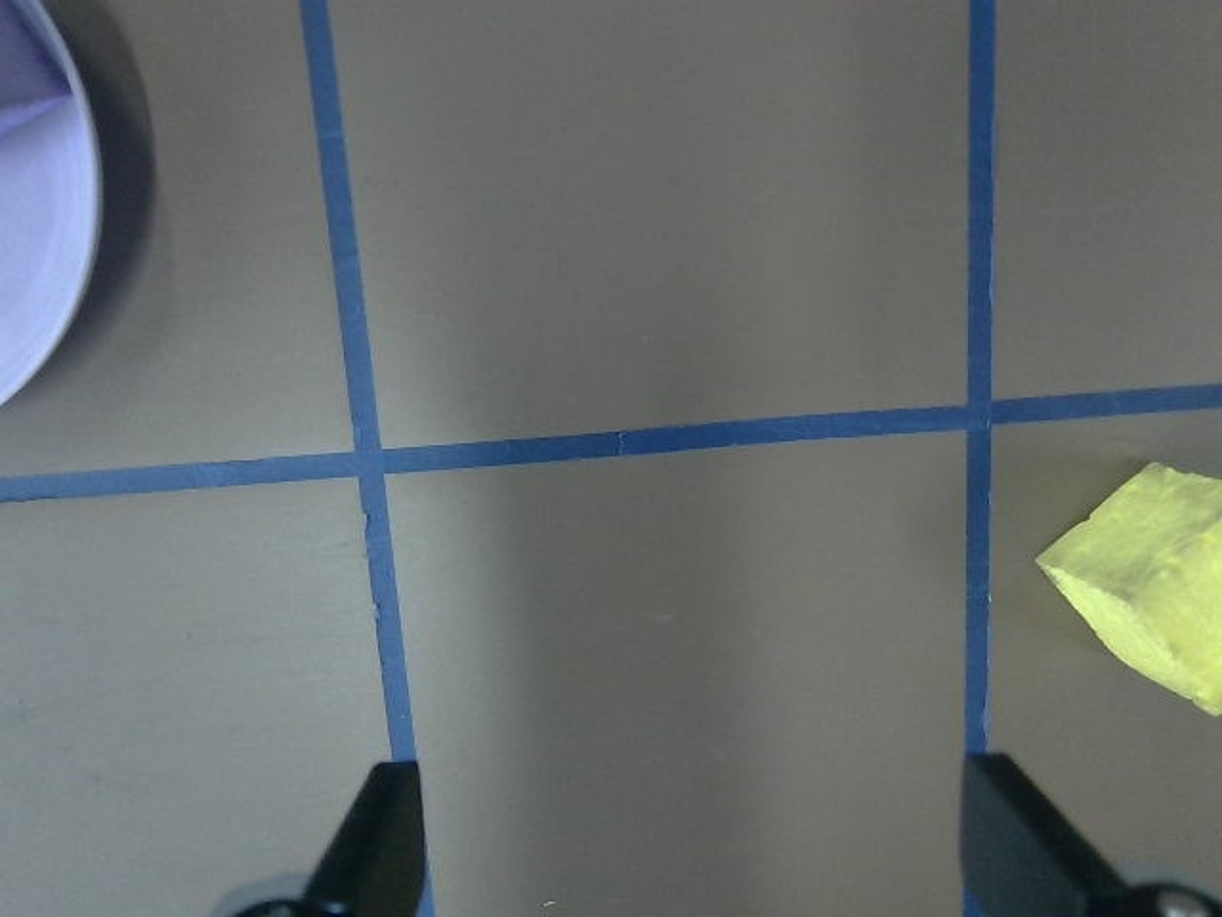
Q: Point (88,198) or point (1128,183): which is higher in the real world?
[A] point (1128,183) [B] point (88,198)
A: [B]
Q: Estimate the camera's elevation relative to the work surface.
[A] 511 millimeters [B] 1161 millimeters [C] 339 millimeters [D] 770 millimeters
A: [C]
